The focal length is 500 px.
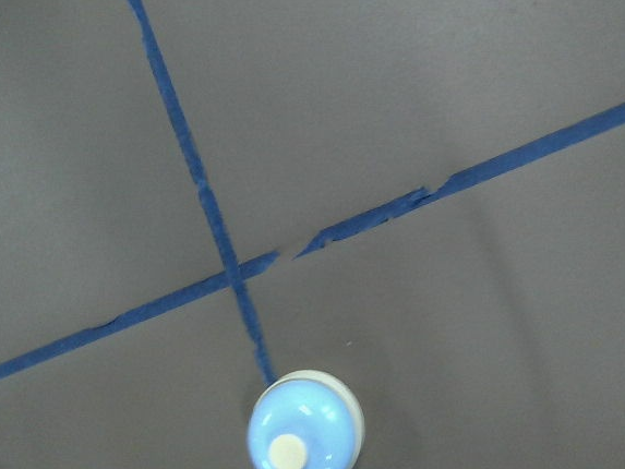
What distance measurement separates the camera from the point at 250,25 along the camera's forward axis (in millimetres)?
316

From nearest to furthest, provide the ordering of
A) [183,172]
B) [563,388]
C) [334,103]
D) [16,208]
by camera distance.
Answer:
[563,388] → [334,103] → [183,172] → [16,208]

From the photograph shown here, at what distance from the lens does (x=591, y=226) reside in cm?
26.5

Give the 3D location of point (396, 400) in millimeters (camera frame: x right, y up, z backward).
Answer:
(48, -94, -285)

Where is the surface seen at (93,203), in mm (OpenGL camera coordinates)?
(-148, 21, -339)

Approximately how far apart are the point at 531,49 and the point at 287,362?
22.3 cm

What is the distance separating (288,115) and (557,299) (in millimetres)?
184

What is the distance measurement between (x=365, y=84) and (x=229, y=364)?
0.188 meters

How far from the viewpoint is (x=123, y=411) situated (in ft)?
1.074

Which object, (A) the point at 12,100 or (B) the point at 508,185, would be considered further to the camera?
(A) the point at 12,100

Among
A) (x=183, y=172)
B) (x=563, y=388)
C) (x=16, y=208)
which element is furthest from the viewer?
(x=16, y=208)

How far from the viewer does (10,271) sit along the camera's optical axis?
0.353 meters

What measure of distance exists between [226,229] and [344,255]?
0.076m

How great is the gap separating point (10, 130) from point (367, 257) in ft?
0.885

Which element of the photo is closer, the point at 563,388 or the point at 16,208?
the point at 563,388

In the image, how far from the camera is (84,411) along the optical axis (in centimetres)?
33.5

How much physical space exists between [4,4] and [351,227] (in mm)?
303

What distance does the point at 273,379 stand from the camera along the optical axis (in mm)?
303

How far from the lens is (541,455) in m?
0.266

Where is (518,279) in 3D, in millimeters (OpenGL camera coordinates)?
(111, -24, -272)

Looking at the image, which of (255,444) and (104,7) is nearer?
(255,444)

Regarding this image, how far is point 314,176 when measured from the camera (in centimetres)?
30.2

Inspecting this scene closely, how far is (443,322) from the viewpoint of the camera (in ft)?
0.920
